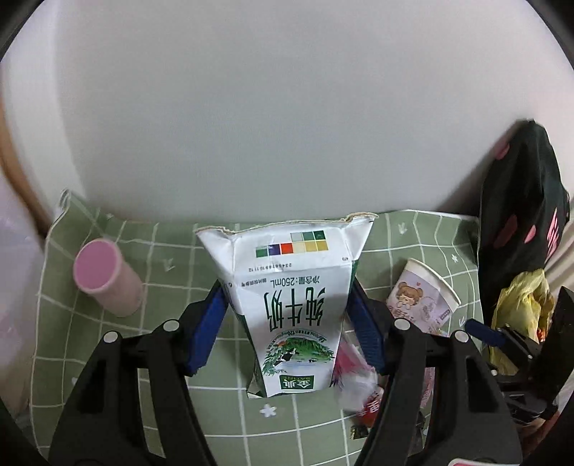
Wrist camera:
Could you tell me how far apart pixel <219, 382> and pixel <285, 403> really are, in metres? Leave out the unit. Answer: 0.06
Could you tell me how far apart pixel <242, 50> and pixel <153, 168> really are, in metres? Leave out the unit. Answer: 0.12
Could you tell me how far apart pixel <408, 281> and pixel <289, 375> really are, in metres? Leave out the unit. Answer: 0.17
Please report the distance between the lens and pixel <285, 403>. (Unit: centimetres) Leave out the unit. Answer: 16
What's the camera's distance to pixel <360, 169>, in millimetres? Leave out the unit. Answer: 198
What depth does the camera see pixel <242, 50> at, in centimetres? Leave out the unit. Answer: 10
